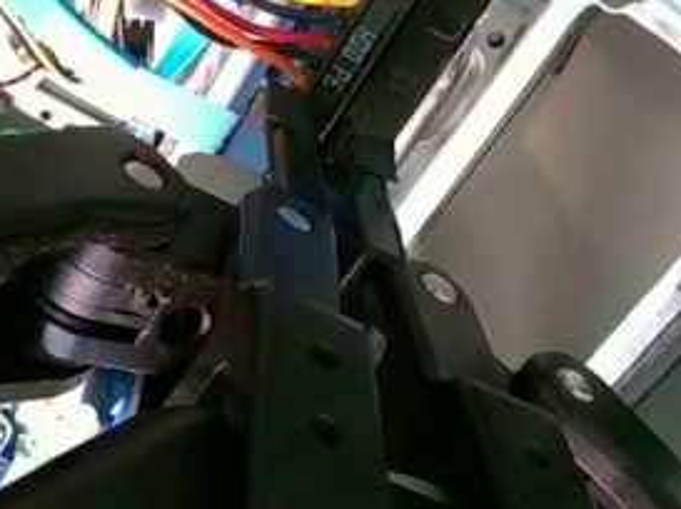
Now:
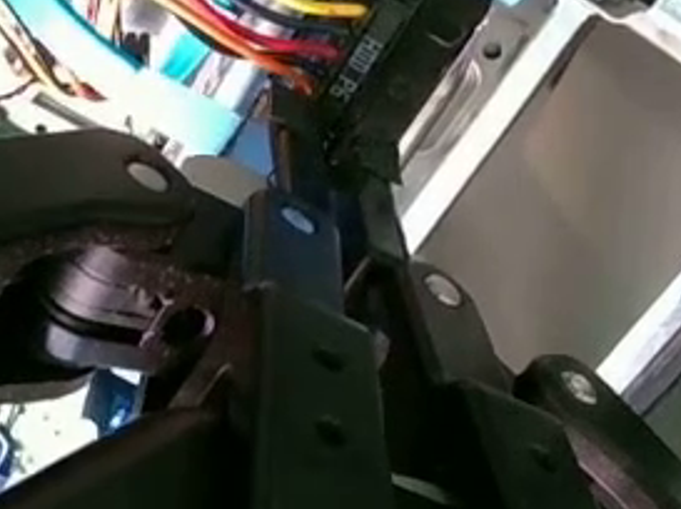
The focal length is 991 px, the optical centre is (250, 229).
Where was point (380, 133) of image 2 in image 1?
[376, 132]
